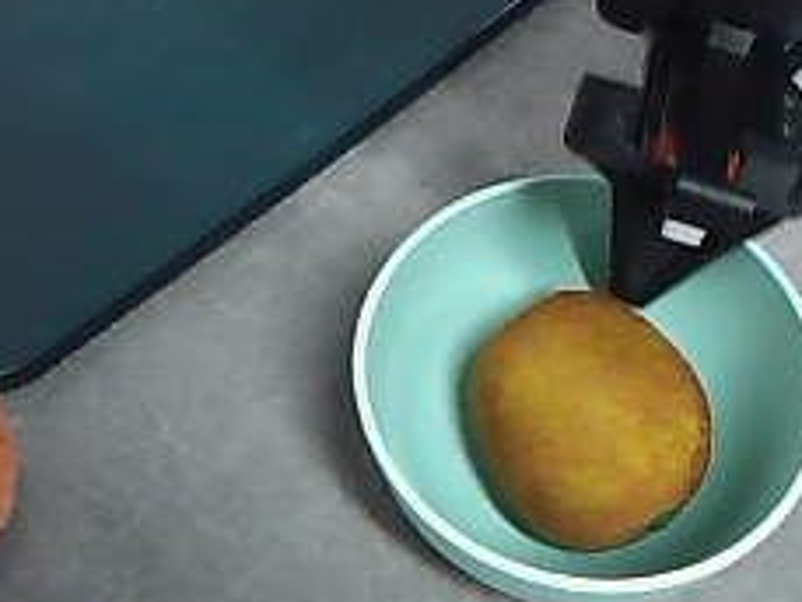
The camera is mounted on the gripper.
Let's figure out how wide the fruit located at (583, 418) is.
Approximately 2.4 in
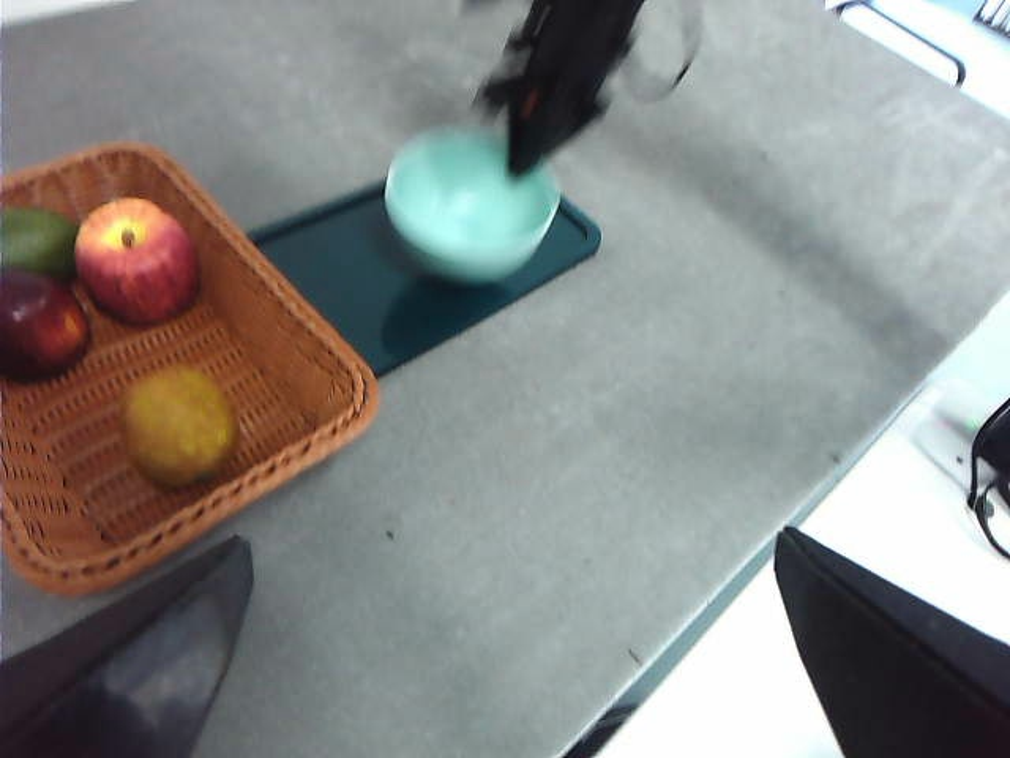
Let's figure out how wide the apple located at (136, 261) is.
Approximately 2.7 in
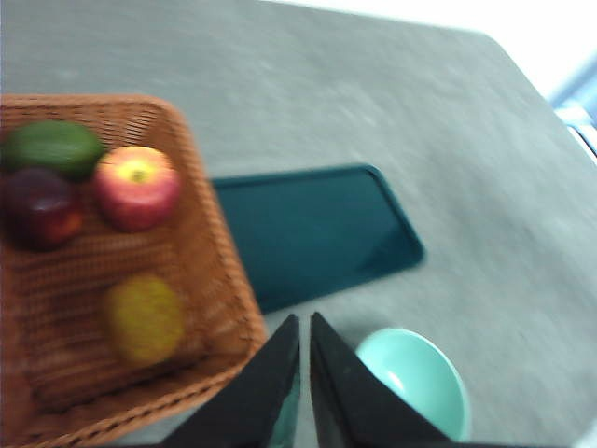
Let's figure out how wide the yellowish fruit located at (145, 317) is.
Approximately 2.3 in
